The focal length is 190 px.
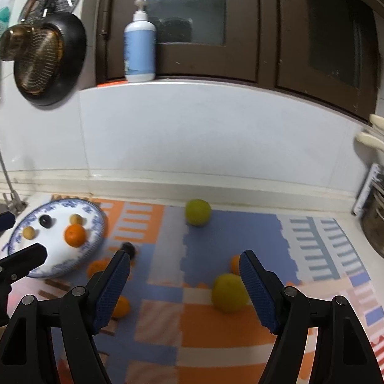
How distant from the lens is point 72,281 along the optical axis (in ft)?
0.728

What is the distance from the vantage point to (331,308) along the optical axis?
59 mm

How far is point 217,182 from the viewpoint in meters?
0.400

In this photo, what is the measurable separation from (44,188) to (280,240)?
1.940 feet

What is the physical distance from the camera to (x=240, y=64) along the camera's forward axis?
0.332 metres

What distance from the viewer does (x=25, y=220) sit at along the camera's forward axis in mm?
297

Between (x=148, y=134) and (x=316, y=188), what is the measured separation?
407mm

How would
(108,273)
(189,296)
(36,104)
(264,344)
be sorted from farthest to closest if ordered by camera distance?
(36,104) → (189,296) → (264,344) → (108,273)

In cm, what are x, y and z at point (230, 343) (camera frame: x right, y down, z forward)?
(4.8, 17.8, 17.1)

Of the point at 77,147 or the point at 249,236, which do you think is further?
the point at 77,147

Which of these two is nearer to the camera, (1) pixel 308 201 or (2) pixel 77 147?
(2) pixel 77 147

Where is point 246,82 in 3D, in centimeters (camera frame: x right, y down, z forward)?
(12.0, -23.6, 35.4)

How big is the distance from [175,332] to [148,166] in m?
0.317

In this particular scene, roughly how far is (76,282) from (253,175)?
1.275 feet

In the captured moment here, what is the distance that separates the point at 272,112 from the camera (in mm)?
322

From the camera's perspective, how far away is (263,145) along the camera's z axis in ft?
1.181

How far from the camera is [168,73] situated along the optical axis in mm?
350
